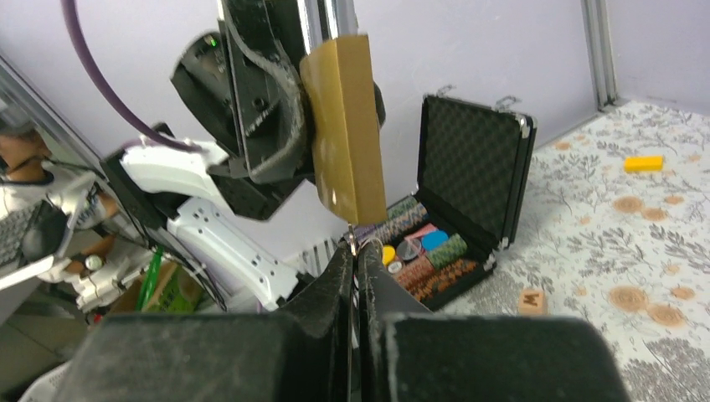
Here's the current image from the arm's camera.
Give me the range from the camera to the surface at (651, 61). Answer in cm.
69.7 cm
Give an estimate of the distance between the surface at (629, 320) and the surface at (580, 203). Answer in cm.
23.1 cm
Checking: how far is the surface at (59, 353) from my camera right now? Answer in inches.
99.7 in
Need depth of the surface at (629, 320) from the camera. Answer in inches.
17.0 in
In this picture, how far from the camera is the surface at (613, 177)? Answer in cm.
62.2 cm
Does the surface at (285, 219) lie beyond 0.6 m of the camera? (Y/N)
Y
